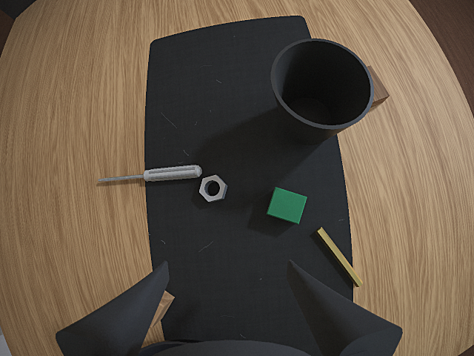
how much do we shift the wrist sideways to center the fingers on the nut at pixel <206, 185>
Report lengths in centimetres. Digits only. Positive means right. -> -2.2
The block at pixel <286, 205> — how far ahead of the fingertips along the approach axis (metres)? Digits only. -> 0.079
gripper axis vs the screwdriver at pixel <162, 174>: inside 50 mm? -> Nope.
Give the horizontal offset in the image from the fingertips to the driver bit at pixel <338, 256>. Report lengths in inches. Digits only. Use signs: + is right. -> 4.6
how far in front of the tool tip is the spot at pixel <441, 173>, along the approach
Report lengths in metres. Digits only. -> 0.074
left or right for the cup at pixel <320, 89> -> right
